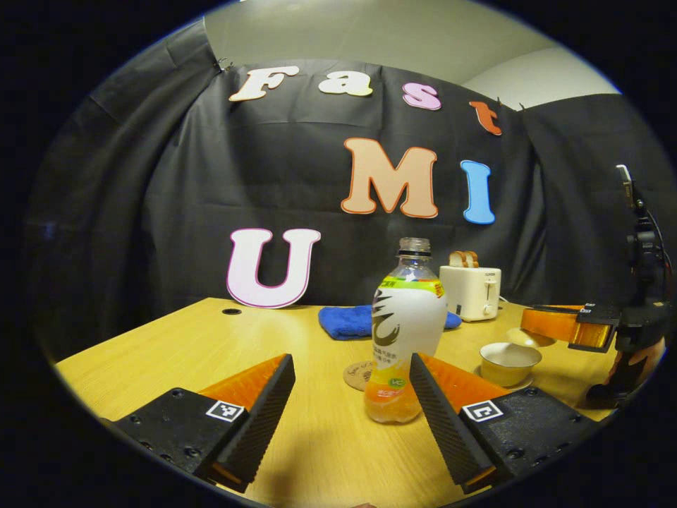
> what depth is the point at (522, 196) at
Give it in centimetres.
around 83.8 centimetres
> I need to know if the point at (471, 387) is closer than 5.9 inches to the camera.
yes
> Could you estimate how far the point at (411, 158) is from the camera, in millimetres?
around 834 millimetres
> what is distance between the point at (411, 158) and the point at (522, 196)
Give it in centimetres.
around 64.9 centimetres
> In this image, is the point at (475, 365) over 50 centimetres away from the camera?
no
